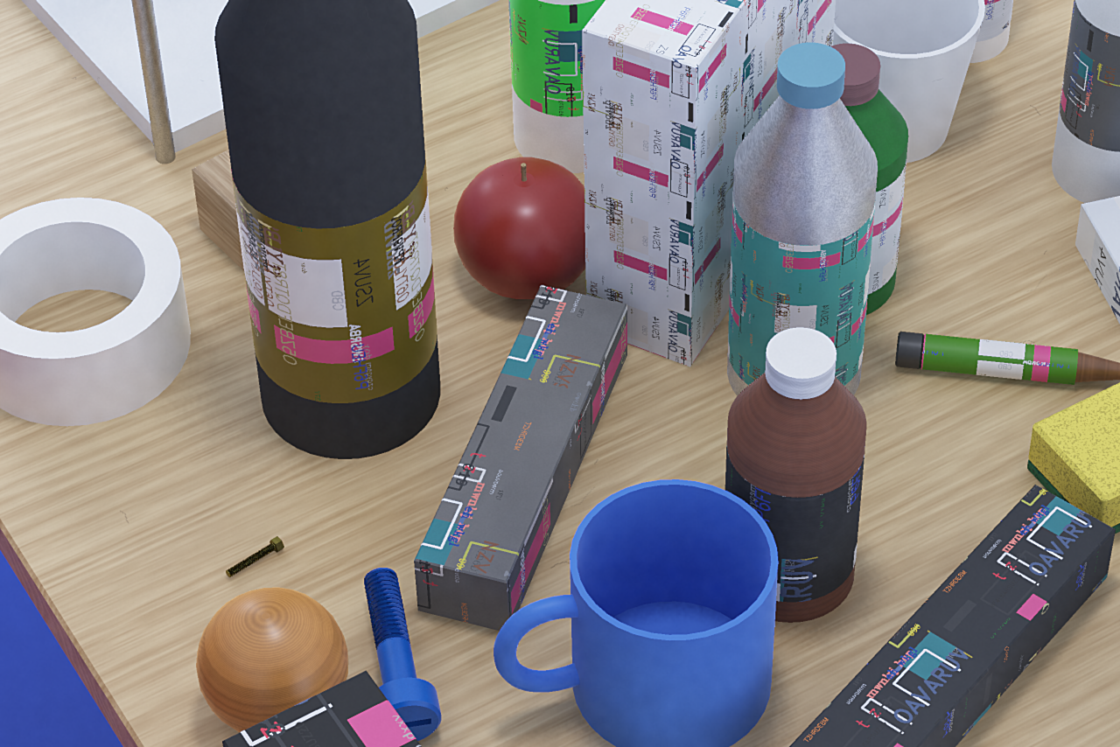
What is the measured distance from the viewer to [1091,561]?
1.39 meters

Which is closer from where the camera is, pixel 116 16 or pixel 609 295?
pixel 609 295

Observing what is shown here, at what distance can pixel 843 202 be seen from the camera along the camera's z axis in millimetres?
1395

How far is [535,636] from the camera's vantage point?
1.41 meters

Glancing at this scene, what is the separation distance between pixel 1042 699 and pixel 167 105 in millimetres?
553

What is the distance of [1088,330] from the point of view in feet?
5.03

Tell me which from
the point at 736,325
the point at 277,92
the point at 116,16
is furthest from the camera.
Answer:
the point at 116,16

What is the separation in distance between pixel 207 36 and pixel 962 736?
59.1cm

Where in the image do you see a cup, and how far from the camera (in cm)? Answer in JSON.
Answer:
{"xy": [920, 75], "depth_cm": 156.0}

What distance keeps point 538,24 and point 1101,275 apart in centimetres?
30.8

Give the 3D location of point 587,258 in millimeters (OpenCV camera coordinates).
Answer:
(13, -56, 1502)

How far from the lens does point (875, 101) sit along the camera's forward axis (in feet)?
4.81

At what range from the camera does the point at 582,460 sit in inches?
58.22

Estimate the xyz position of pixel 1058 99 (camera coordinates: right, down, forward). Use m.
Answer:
(0.266, -0.146, 1.649)

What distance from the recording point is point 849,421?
1.34 meters

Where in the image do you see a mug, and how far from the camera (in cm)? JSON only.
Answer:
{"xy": [668, 588], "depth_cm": 140.8}

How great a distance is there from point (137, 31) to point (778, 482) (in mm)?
438

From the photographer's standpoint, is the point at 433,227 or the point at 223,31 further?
the point at 433,227

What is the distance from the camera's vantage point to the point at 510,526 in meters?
1.40
